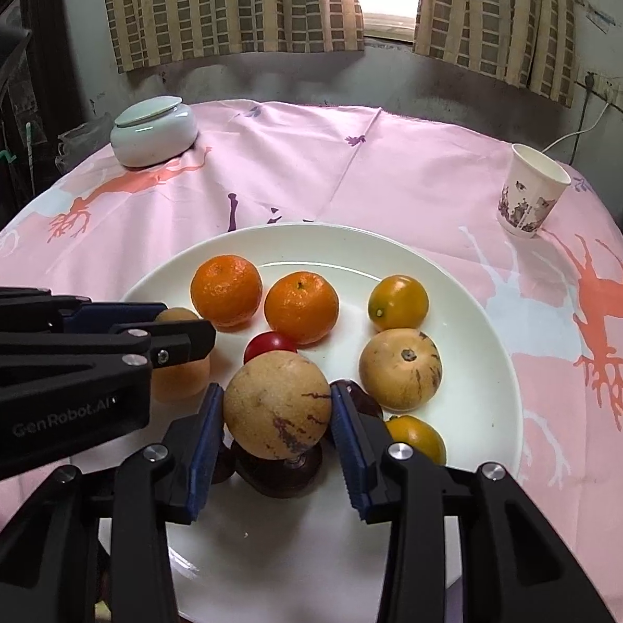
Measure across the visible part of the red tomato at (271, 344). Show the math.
True span ≈ 2.6 cm
Opposite edges: (245, 350), (291, 340)
Span in pixels = √((291 − 245)² + (350 − 340)²) = 47 px
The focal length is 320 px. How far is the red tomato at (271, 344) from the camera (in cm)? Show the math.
Distance from the camera = focal length × true span ÷ span in pixels = 320 × 2.6 ÷ 47 = 17.7 cm
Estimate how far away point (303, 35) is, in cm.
65.0
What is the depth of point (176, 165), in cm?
40.0
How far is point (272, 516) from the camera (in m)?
0.14
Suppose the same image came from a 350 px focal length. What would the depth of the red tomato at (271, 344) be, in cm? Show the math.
Distance from the camera = focal length × true span ÷ span in pixels = 350 × 2.6 ÷ 47 = 19.4 cm
